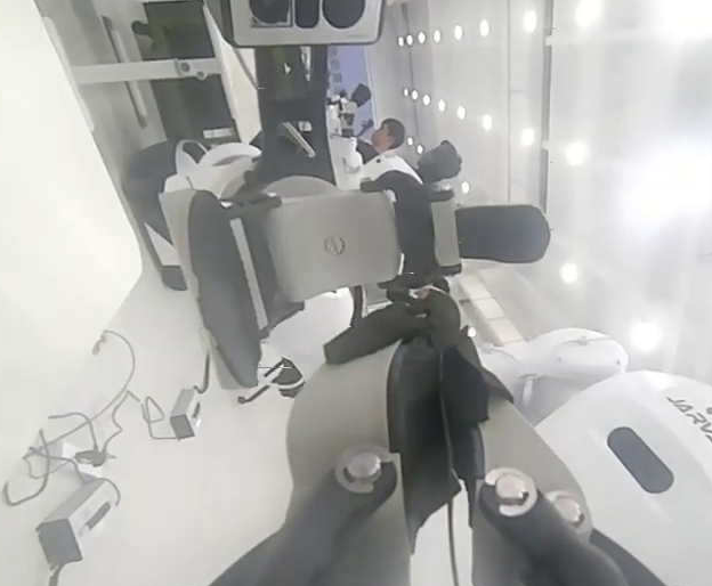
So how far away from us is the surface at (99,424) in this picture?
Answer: 195.8 centimetres
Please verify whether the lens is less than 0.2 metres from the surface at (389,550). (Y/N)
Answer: Y
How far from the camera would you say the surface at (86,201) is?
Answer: 70.9 centimetres
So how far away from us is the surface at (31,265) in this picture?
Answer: 56.7 centimetres
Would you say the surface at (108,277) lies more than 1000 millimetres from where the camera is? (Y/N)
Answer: N
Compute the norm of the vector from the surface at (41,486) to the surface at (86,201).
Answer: 123.2 centimetres
